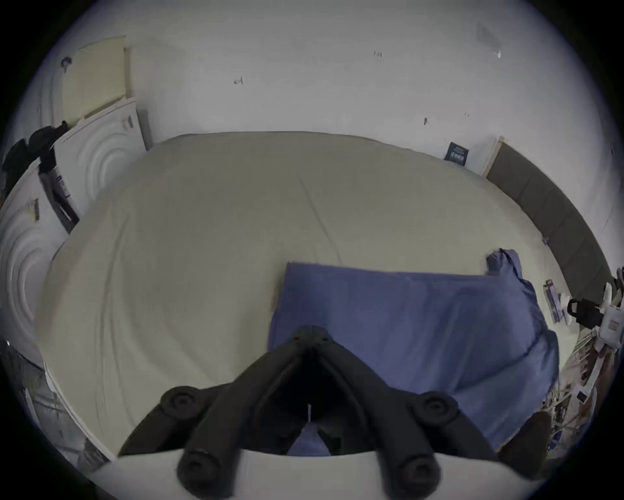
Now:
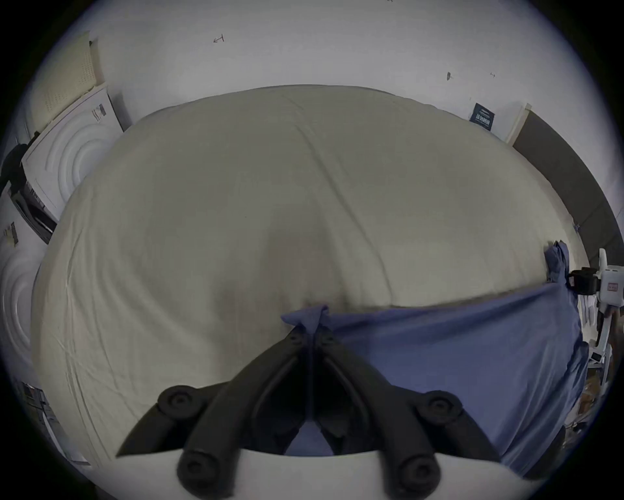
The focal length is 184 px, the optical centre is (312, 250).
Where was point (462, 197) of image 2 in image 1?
[410, 221]
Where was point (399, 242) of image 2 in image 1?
[359, 245]
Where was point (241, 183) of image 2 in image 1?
[270, 210]
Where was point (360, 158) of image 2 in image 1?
[341, 199]
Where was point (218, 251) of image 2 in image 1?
[260, 245]
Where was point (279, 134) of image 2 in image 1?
[289, 179]
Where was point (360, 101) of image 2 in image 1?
[348, 150]
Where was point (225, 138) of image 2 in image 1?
[251, 177]
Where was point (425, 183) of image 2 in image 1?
[382, 213]
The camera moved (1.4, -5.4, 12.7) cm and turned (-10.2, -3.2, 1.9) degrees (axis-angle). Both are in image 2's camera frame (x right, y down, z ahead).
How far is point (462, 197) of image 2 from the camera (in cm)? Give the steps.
Same point in image 1: (410, 221)
Lens distortion: too large to triangulate
Estimated depth ≈ 19.1 cm
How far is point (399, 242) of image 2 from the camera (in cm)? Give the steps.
Same point in image 1: (359, 245)
Lens distortion: too large to triangulate
Estimated depth ≈ 15.0 cm
